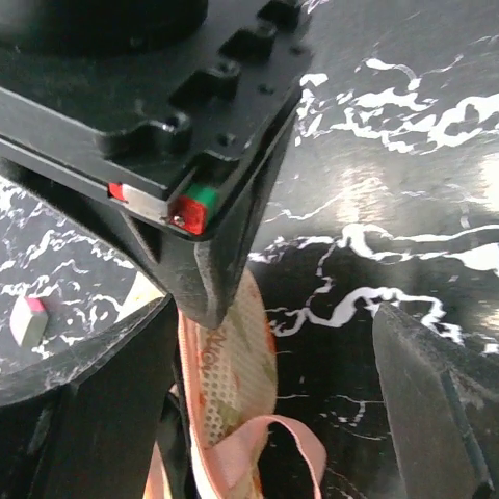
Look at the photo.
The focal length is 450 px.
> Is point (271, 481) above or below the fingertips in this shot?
below
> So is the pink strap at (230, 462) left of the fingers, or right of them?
left
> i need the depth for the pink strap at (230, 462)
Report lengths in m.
0.169 m
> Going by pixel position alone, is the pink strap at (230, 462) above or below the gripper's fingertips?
below
